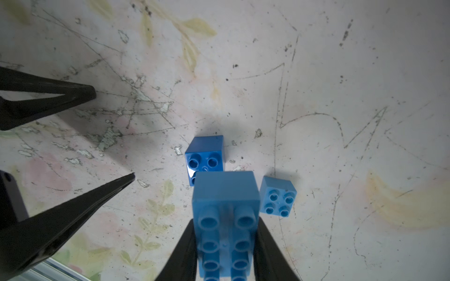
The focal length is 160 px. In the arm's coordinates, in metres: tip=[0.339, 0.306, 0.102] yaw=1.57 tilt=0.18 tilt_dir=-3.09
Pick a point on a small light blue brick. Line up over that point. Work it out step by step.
Small light blue brick: pixel (277, 191)
Going straight down, the gripper lands at: (224, 227)
Offset right in the image ≈ 0.055 m
Offset up in the image ≈ -0.020 m (as if seen from straight overhead; perspective puts the point's pixel above the landing spot)
Image right, in the arm's axes = (cos(yaw), sin(yaw)) = (cos(1.57), sin(1.57)) = (0.001, 1.000)
Image up, in the arm's axes = (-sin(yaw), cos(yaw)) = (-1.000, 0.001)
Move = offset right * image right + offset up * image up = 0.055 * (0.001, 1.000) + (-0.020) * (-1.000, 0.001) = (0.020, 0.055) m
Target = tip + move = (0.339, 0.306) + (0.020, 0.055) = (0.359, 0.361) m
Distance to move = sqrt(0.020^2 + 0.055^2) = 0.059 m
Lined up already (within 0.02 m)? 0.059 >= 0.02, so no
